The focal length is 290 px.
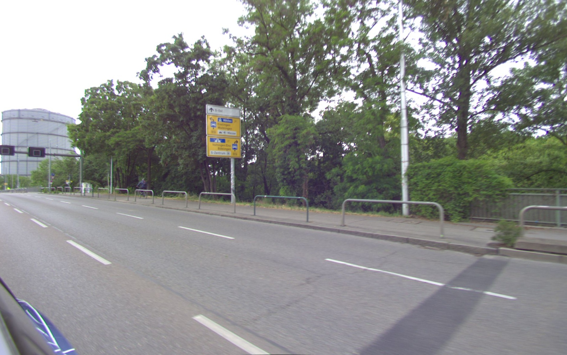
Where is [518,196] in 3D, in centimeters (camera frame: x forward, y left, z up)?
(995, -807, -65)

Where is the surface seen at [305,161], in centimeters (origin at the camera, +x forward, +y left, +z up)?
(1701, -151, 87)

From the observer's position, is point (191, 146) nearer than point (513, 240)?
No

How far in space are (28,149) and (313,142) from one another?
43.2 meters

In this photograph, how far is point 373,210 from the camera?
49.8 feet

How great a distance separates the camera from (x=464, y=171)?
1095cm

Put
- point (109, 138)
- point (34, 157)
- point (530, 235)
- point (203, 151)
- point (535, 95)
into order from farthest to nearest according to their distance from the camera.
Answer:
point (34, 157) > point (109, 138) > point (203, 151) > point (535, 95) > point (530, 235)

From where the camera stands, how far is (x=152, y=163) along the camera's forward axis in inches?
1390

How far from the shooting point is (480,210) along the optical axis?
10688mm

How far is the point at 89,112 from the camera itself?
28.6m

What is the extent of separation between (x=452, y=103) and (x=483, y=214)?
5.79 metres

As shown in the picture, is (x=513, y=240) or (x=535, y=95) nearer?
(x=513, y=240)

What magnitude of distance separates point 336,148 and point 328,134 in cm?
489

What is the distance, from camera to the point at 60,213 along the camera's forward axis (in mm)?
13960

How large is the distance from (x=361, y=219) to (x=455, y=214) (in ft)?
12.1

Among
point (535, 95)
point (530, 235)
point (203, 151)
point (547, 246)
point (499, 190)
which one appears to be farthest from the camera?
point (203, 151)

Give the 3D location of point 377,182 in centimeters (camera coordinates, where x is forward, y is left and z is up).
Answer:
(1397, -468, -30)

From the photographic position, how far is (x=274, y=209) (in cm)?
1531

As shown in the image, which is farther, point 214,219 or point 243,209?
point 243,209

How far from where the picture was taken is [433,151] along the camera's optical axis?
18066 millimetres

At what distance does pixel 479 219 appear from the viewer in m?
10.5

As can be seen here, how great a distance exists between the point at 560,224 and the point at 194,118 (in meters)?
20.4

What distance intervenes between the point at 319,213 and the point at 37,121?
34.1 metres
